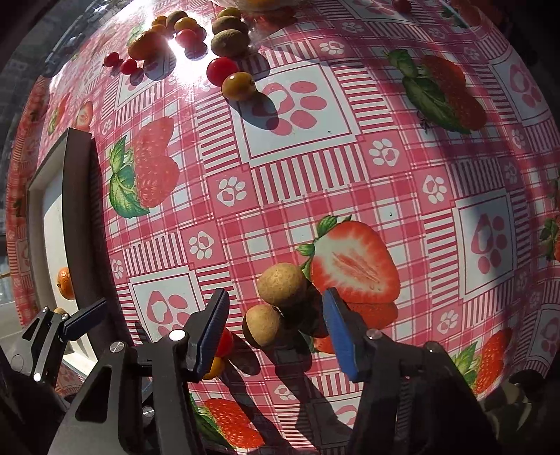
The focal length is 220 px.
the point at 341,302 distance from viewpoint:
0.096 metres
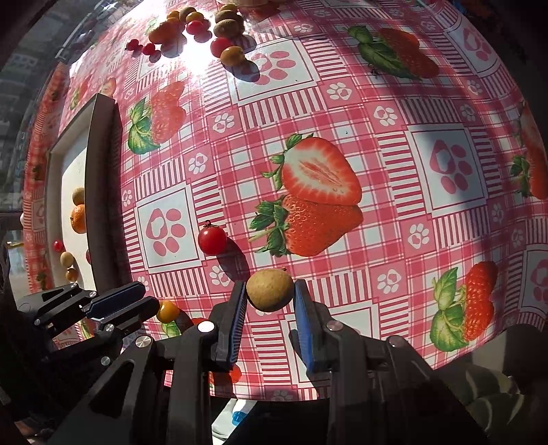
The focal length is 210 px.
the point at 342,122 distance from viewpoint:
0.133 metres
